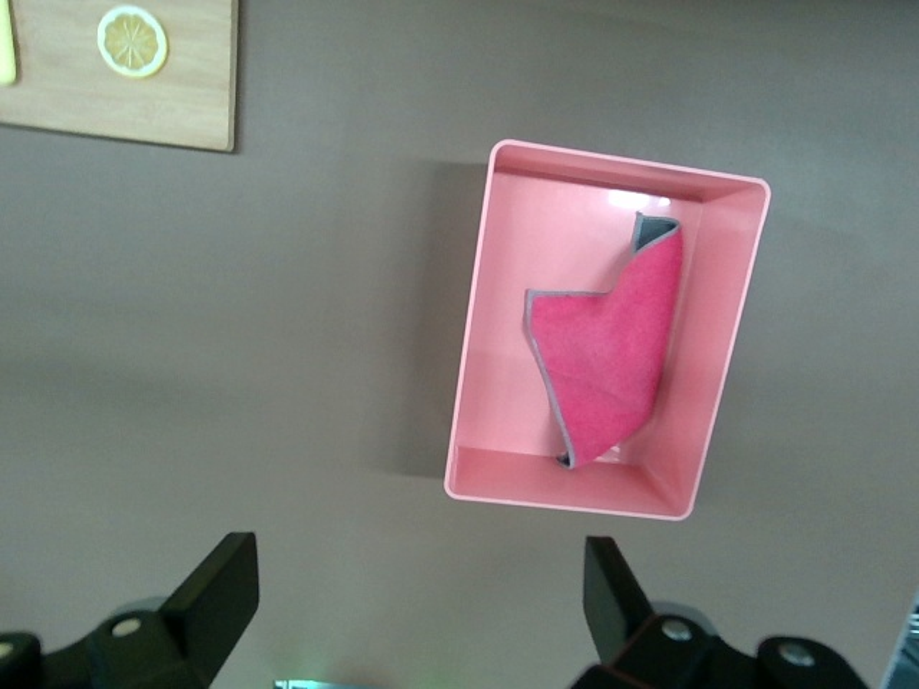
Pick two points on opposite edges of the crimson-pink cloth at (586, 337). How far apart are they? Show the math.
Actual span ≈ 14.9 cm
Endpoints: (527, 329), (665, 348)
Span in pixels = √((665 - 527)² + (348 - 329)²) = 139 px
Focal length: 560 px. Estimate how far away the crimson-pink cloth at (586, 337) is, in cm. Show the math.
Distance from the camera = focal length × actual span / span in pixels = 560 × 14.9 / 139 = 60.0 cm
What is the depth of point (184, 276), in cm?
55.7
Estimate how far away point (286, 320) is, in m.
0.57
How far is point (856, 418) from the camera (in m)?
0.62
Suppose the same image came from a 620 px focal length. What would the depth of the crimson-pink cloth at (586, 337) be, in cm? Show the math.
Distance from the camera = focal length × actual span / span in pixels = 620 × 14.9 / 139 = 66.5 cm
